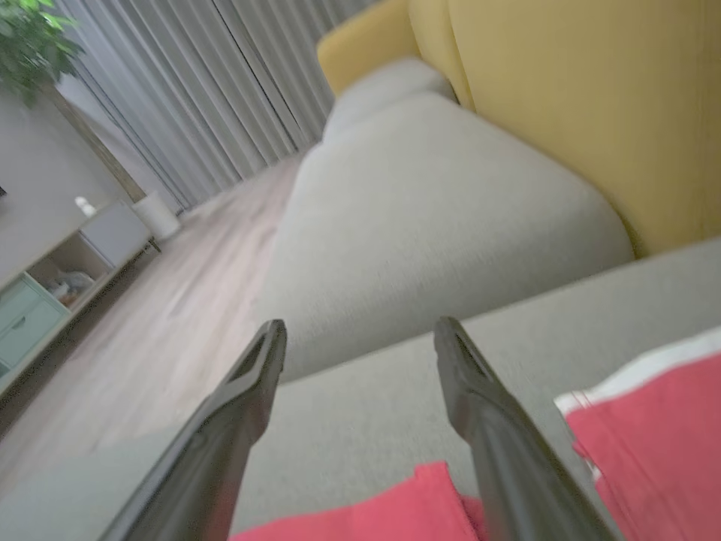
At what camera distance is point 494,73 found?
915 mm

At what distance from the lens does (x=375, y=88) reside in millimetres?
1859

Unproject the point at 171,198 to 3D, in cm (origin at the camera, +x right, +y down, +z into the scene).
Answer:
(-189.8, -71.9, 373.8)

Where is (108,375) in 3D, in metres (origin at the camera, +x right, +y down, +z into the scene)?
(-1.093, 0.452, 1.538)

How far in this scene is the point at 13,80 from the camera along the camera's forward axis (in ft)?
7.940

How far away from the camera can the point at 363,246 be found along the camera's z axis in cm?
58.2

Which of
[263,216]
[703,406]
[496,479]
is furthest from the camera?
[263,216]

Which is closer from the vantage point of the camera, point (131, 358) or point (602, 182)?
point (602, 182)

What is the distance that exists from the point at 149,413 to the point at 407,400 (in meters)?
1.190

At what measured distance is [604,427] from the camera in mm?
185

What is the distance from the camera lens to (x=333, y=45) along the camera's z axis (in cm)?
239.3

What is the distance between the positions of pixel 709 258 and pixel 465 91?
1243mm

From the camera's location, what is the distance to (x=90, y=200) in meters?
2.836

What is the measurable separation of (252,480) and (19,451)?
176.3cm

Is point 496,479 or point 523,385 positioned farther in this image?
point 523,385

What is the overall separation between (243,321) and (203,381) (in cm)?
27.1

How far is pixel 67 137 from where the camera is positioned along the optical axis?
286.0cm

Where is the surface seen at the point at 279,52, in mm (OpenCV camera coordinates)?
(-660, -1776, 3125)

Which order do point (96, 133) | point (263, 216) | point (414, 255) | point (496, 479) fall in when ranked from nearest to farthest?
point (496, 479) < point (414, 255) < point (263, 216) < point (96, 133)

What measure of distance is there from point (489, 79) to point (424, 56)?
1227mm

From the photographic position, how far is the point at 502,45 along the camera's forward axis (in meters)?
0.780

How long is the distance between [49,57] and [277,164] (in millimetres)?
1738

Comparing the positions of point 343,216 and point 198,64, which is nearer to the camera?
point 343,216
